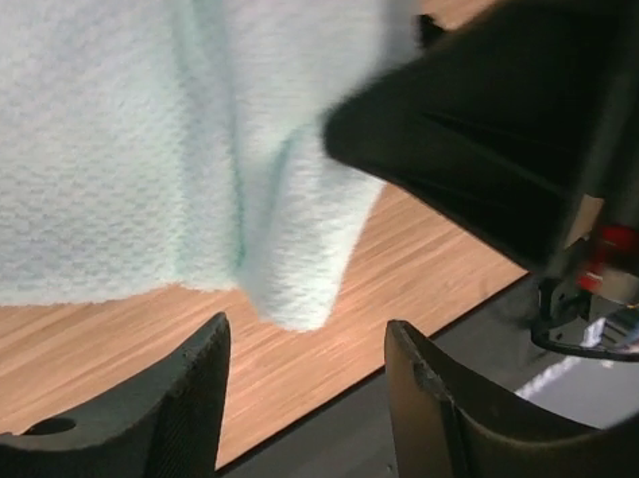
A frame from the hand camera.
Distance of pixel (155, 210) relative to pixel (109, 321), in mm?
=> around 56 millimeters
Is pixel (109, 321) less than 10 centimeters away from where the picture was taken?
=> no
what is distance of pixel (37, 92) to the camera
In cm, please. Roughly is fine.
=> around 16 centimeters
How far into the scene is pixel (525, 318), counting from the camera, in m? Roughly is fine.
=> around 0.36 meters
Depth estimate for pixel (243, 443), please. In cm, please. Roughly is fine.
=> around 28 centimeters
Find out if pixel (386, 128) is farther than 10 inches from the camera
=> no
